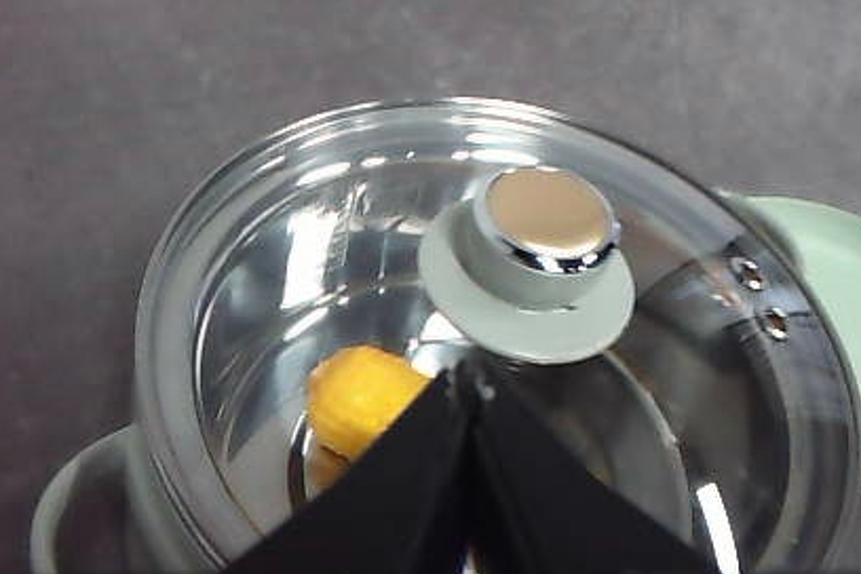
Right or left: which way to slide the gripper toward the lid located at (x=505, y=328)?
right
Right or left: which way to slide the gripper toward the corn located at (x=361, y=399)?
left
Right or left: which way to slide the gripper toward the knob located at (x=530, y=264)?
right
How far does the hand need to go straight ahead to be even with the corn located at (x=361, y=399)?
roughly 186 mm
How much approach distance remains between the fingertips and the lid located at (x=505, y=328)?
roughly 137 mm
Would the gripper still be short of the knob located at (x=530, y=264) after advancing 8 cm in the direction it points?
yep
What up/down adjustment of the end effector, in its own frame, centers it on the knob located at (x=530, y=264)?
42 mm down
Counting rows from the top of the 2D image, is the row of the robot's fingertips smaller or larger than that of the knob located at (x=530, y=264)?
larger
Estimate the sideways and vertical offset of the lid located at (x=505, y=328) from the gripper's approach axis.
11 mm right, 63 mm down
